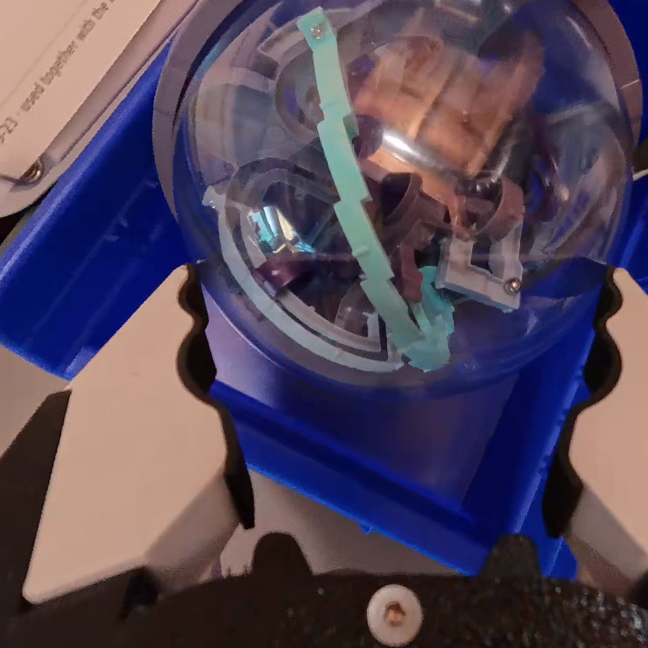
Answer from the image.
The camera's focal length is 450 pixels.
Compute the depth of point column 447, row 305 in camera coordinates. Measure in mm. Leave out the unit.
111
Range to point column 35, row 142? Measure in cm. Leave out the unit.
13.9
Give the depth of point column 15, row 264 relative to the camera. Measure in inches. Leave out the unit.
5.9
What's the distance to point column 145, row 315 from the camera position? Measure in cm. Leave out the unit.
11.3
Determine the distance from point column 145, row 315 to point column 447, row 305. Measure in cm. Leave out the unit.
7.2
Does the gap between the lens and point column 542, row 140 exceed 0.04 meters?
Yes.
